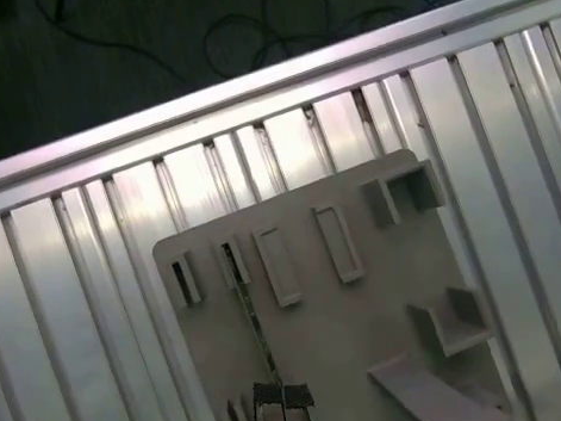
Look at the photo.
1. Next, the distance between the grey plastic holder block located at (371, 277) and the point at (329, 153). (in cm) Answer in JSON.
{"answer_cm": 9.8}
